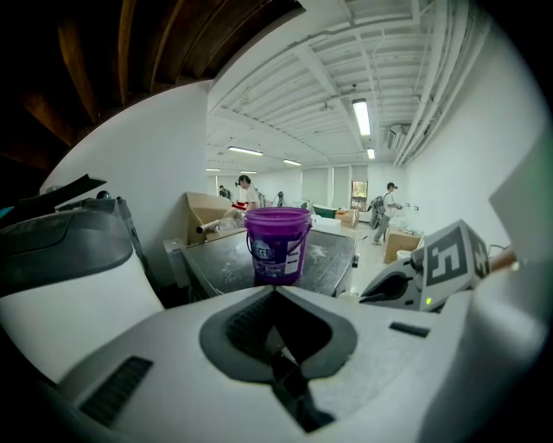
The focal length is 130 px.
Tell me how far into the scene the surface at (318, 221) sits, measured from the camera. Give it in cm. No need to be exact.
Roughly 320 cm from the viewpoint.
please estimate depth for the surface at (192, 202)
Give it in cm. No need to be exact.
About 115 cm.
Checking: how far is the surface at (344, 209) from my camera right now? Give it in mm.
Estimated at 4765 mm.
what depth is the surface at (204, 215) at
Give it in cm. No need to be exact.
Approximately 121 cm.
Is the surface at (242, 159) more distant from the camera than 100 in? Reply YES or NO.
YES.
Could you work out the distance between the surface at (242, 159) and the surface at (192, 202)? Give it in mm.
Best guess: 4070 mm.
